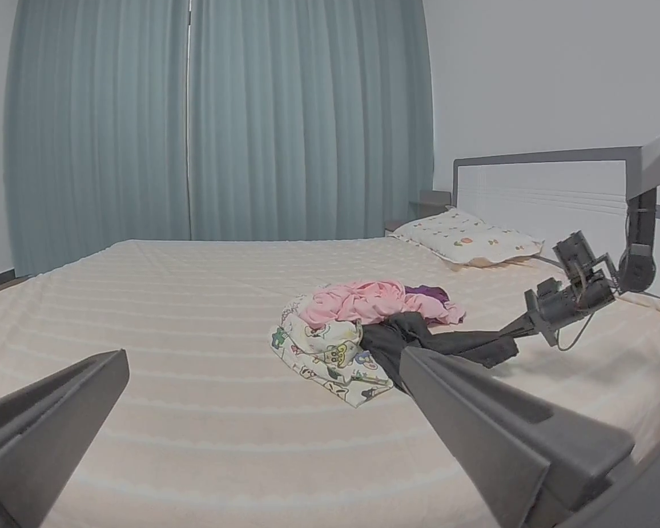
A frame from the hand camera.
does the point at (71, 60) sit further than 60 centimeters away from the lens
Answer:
yes
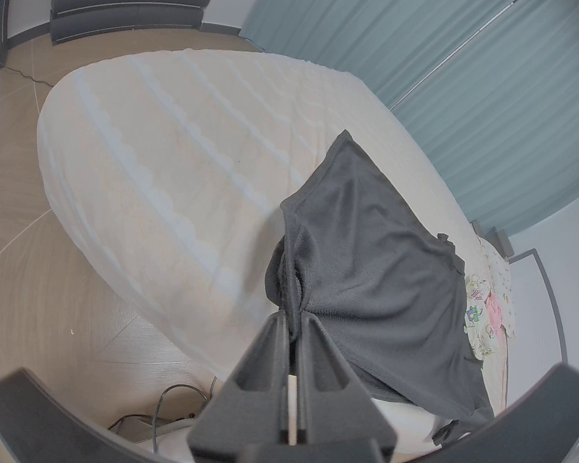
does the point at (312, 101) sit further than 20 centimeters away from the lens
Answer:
yes
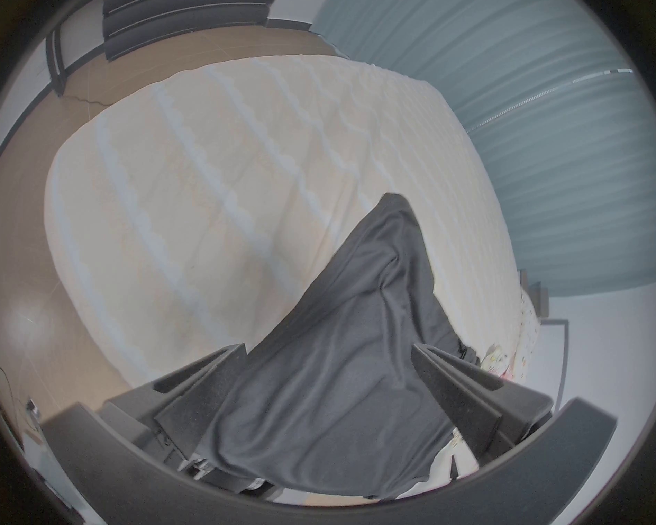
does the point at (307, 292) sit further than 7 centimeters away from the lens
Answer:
yes
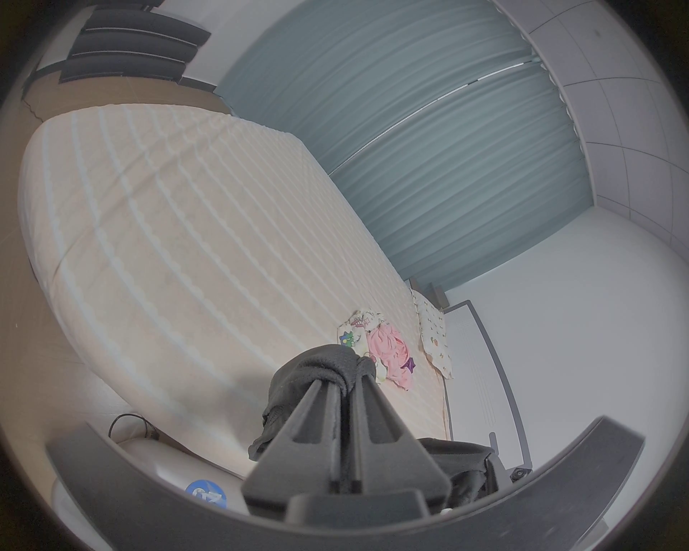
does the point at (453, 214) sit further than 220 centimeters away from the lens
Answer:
no
